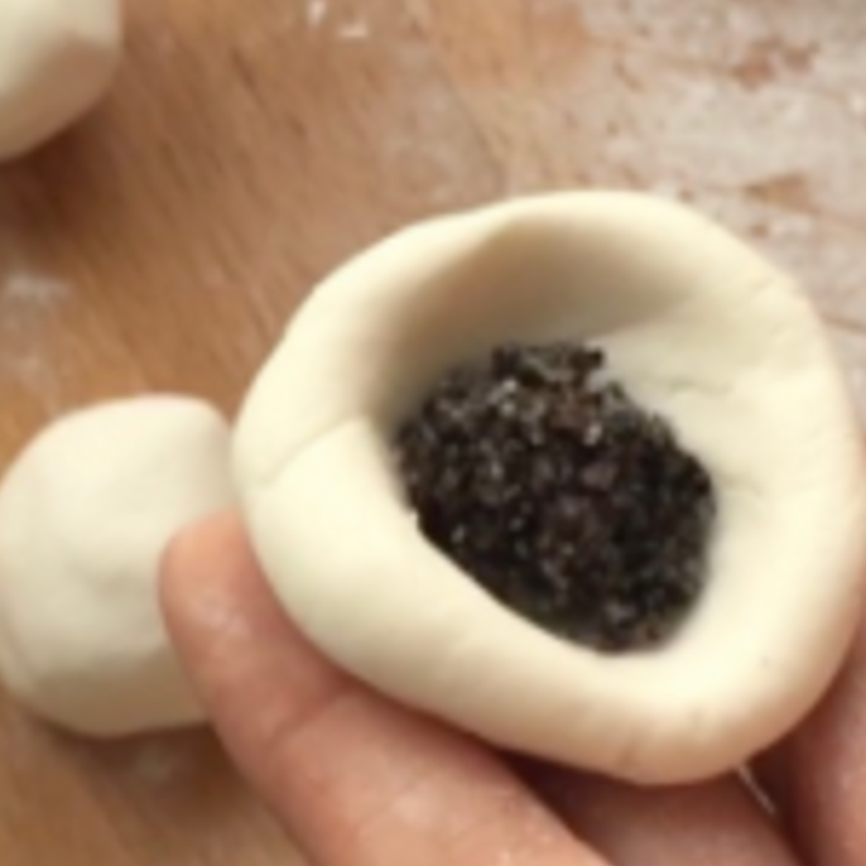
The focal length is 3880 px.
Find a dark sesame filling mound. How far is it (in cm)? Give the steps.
Pixel: (558, 492)
Endpoints: (437, 383), (689, 607)
Apparent span = sqrt((689 - 437)**2 + (607 - 383)**2) = 337 px
Actual span ~ 2.8 cm
Depth = focal length * actual span / apparent span = 3880 * 2.8 / 337 = 32.2 cm
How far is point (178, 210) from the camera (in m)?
0.401
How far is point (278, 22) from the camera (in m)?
0.407
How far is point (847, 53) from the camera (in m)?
0.415
